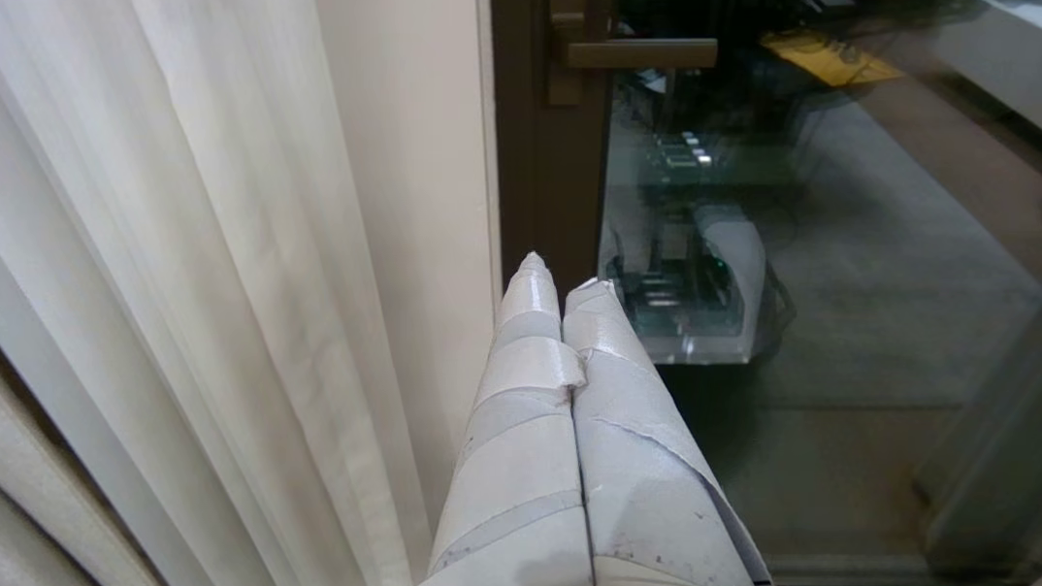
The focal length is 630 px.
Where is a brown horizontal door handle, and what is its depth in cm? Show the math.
Location: (618, 51)
Edges: (564, 54), (717, 52)
Span in pixels = √((717 − 564)² + (54 − 52)²) = 153 px
Real span ≈ 11.7 cm
Distance from the camera = focal length × real span / span in pixels = 630 × 11.7 / 153 = 48.2 cm
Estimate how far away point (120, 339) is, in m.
0.454
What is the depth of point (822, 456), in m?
0.964
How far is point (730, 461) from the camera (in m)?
0.984
